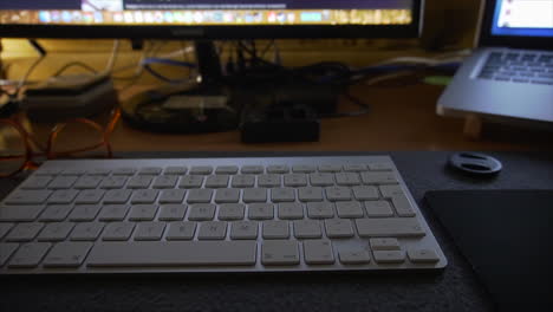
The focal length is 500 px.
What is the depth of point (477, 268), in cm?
27.6
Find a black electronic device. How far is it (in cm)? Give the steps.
Pixel: (280, 124)
Endpoints: (240, 125), (319, 122)
Apparent size = √((319 − 240)² + (125 − 122)²) = 79 px
Physical size ≈ 7.0 cm
Distance from the camera = focal length × physical size / apparent size = 500 × 7.0 / 79 = 44.3 cm
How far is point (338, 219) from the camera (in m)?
0.305
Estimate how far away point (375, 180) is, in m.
0.344
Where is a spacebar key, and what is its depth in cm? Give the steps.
Pixel: (173, 253)
Endpoints: (89, 255), (255, 252)
Apparent size = √((255 − 89)² + (255 − 252)²) = 166 px
Physical size ≈ 9.5 cm
Distance from the camera = focal length × physical size / apparent size = 500 × 9.5 / 166 = 28.6 cm
